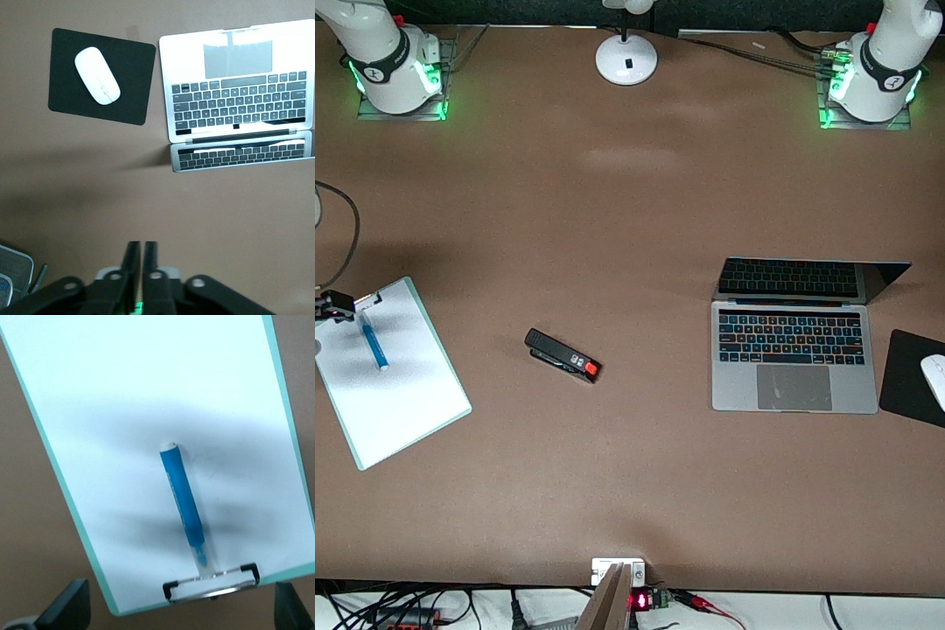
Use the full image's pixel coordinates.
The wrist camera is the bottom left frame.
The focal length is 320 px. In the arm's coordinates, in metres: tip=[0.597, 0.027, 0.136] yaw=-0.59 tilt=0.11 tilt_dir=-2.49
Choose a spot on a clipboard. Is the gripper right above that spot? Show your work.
Clipboard: at (89, 384)
Going straight down, the gripper lands at: (197, 509)
Offset right in the image ≈ -0.092 m
Offset up in the image ≈ 0.113 m
Image right, in the arm's axes = (cos(yaw), sin(yaw)) = (cos(-0.59), sin(-0.59)) = (0.831, -0.556)
Image up, in the arm's axes = (-sin(yaw), cos(yaw)) = (0.556, 0.831)
Move = offset right × image right + offset up × image up = -0.092 × (0.831, -0.556) + 0.113 × (0.556, 0.831) = (-0.014, 0.145) m
Goal = tip + move = (0.597, 0.027) + (-0.014, 0.145) = (0.583, 0.172) m
Distance to move = √((-0.014)² + 0.145²) = 0.146 m
Lined up (within 0.02 m)? 0.146 ≥ 0.02, so no
